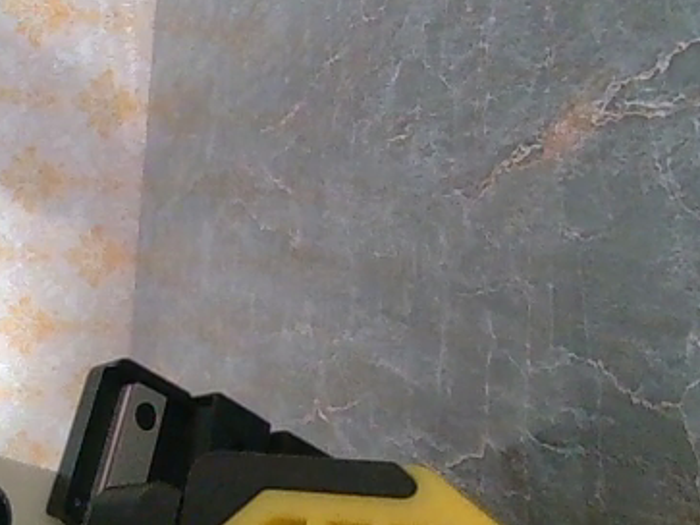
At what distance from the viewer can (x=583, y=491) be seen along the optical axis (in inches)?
5.80

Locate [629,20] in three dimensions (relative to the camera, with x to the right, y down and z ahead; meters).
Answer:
(0.051, -0.044, 0.143)

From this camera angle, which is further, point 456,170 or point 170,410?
point 456,170

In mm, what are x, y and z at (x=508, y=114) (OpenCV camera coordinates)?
(35, -33, 175)

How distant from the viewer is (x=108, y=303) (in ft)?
2.356

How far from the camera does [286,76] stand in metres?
0.317

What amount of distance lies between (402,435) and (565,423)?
2.75 inches

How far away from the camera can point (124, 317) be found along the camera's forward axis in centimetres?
72.8

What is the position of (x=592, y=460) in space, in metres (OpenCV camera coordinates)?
(0.046, 0.038, 0.145)

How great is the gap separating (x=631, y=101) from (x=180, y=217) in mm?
400

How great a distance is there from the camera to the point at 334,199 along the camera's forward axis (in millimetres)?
266

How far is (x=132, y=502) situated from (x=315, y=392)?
0.485 ft

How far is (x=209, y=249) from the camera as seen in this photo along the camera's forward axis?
0.428 metres

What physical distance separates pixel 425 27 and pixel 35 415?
650mm

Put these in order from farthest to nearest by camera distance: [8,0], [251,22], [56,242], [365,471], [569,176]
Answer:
[56,242], [8,0], [251,22], [569,176], [365,471]

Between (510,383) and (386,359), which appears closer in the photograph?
(510,383)

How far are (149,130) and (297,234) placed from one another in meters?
0.380

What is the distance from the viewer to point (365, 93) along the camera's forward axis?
24.6 cm

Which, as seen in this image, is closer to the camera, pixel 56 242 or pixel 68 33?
pixel 68 33

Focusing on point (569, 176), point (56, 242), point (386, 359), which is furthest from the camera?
point (56, 242)

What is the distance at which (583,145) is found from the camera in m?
0.153

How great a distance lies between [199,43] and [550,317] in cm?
36.9

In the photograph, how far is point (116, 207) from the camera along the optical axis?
693mm
